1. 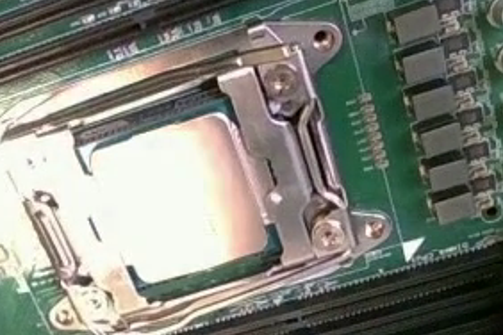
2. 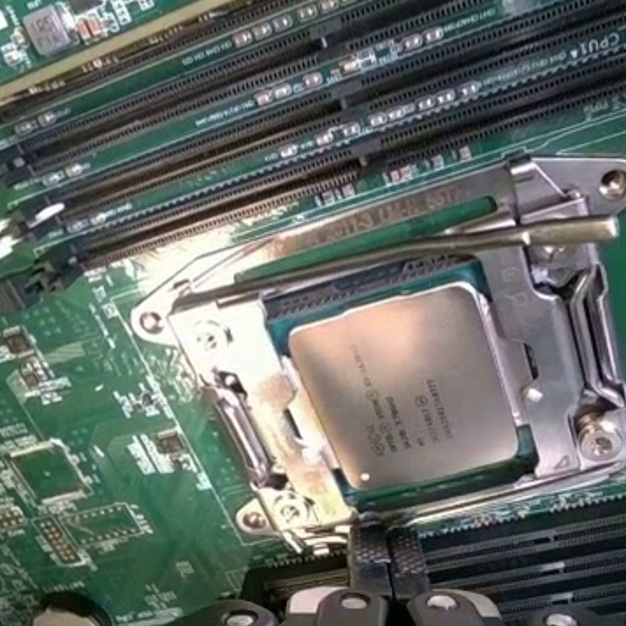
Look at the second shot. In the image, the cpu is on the right.
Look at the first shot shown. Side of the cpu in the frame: left.
